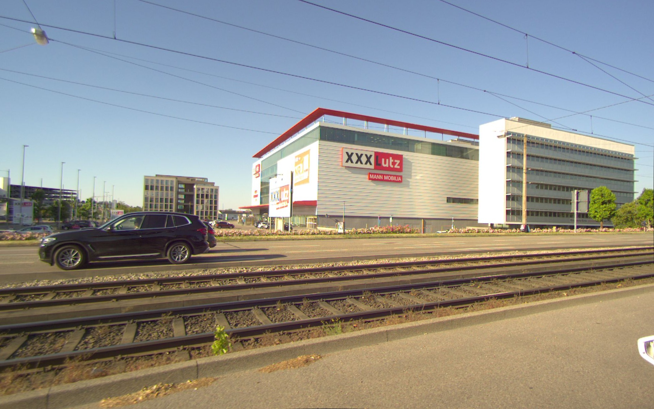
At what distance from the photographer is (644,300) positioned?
5643 millimetres

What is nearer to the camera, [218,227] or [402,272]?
[402,272]

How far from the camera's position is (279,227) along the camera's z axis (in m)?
31.8

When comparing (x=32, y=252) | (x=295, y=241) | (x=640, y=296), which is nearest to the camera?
(x=640, y=296)

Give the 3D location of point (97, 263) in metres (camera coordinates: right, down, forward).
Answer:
(-6.83, 1.59, 9.89)

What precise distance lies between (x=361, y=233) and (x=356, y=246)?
42.5 feet

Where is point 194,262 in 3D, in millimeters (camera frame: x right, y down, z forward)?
(-4004, 1598, 9948)

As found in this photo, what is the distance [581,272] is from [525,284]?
123 inches

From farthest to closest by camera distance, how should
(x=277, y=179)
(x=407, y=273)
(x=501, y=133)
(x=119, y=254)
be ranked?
(x=277, y=179) > (x=501, y=133) > (x=119, y=254) > (x=407, y=273)

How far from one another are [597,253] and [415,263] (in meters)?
9.05

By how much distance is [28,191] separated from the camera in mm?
73562

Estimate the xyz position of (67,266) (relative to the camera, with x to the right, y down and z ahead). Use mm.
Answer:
(-6686, 1451, 8574)

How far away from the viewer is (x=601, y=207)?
53397 millimetres

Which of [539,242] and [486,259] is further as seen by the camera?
[539,242]

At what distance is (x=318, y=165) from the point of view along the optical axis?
79.8 metres

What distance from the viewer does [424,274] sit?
8934mm

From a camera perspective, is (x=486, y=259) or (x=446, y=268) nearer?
(x=446, y=268)

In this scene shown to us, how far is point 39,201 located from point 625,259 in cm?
9834

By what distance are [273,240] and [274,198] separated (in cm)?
1580

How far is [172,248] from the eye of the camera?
1086 cm

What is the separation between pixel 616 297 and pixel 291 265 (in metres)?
7.30

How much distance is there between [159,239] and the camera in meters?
10.5

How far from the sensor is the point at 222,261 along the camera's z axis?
10255 millimetres
